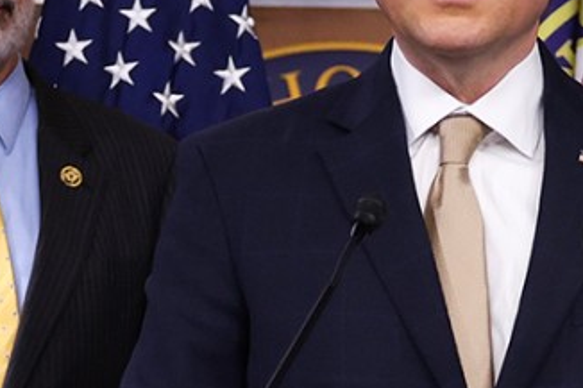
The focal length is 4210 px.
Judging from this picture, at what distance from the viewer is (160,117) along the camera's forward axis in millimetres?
7835

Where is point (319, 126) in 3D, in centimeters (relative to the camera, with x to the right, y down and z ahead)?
(3, -8, 467)

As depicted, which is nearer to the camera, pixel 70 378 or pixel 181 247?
pixel 181 247

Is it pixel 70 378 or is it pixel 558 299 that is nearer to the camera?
pixel 558 299

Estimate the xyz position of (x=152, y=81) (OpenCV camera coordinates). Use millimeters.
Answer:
(-258, -210, 7862)

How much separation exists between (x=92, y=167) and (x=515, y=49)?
2.04 metres

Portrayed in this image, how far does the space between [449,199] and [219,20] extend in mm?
3449

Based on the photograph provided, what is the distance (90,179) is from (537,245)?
90.6 inches

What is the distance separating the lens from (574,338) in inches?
169

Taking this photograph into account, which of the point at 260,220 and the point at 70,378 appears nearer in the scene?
the point at 260,220

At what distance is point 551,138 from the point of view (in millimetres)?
4573

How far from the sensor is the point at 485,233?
452 cm

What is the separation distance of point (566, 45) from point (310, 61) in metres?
1.15

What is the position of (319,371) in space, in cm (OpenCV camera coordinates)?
(3, 18, 431)

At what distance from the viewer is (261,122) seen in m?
4.73

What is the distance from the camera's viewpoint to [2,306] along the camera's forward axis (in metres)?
6.33

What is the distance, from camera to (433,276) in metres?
4.31

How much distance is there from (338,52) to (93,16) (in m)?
1.36

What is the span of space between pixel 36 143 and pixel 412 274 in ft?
8.02

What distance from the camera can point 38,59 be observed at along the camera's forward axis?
7.75 metres

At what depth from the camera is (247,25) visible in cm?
792
